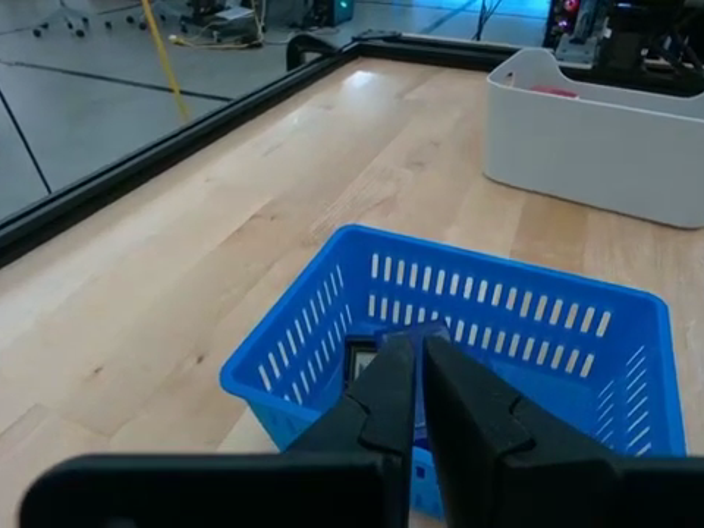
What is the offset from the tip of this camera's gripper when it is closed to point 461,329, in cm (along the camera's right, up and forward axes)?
(4.5, -1.6, 14.9)

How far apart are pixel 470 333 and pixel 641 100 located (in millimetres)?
322

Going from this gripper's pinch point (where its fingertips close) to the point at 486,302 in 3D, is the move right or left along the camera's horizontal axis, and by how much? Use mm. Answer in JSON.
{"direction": "right", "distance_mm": 53}

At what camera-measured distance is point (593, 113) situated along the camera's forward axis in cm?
33.0

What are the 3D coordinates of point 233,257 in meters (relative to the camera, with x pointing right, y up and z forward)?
(-0.082, 0.004, 0.335)

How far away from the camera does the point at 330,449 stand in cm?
5.8

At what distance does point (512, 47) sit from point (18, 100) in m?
3.184

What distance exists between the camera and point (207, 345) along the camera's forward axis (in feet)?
0.886

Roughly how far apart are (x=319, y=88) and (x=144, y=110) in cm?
249.7

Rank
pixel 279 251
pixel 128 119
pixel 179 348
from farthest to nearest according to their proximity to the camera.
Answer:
pixel 128 119, pixel 279 251, pixel 179 348

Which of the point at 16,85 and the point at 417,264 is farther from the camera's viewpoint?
the point at 16,85

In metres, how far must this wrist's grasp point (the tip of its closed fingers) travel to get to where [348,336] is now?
0.138

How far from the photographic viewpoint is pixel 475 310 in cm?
24.2

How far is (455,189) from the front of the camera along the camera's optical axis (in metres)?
0.406

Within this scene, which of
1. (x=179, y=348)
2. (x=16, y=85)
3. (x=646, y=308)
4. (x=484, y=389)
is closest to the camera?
(x=484, y=389)

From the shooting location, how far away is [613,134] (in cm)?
33.2

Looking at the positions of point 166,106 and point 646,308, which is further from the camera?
point 166,106

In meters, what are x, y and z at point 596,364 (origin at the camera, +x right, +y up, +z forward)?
(0.121, -0.050, 0.228)

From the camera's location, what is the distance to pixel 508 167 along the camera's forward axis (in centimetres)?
39.2

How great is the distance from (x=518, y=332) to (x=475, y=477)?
0.183 metres

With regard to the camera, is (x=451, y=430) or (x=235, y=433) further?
(x=235, y=433)

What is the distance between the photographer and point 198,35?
146.45 inches

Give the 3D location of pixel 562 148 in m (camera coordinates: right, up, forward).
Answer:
(0.161, 0.088, 0.357)

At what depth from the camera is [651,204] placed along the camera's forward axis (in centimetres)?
35.0

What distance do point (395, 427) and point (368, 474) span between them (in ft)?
0.100

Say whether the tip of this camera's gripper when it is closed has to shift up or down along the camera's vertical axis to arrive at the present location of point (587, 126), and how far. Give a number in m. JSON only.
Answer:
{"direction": "up", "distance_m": 0.120}

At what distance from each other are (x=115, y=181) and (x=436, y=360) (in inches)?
15.17
